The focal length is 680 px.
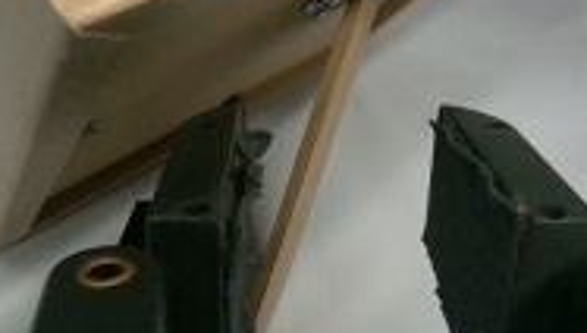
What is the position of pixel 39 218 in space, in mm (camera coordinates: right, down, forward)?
(-59, 12, 157)

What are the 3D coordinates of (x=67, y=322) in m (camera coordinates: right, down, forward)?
(-0.021, 0.015, 0.064)

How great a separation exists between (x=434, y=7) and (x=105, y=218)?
0.458 ft

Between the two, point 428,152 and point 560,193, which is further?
point 428,152

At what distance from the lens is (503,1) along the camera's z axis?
251 millimetres

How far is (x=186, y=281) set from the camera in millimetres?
77

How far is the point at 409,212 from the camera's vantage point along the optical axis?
18.7 cm

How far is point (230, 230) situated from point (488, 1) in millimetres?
195

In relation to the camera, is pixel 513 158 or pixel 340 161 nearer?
pixel 513 158

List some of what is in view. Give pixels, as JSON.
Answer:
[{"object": "thin wooden stand strut", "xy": [315, 142]}]

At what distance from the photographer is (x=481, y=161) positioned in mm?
88

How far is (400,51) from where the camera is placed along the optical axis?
0.732ft

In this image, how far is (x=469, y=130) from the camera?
95 millimetres

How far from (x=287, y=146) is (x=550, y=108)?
0.093 m

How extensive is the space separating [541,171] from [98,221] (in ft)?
0.378

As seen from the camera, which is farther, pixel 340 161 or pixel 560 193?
pixel 340 161

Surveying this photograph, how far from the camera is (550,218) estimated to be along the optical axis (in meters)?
0.076

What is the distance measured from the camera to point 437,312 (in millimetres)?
171
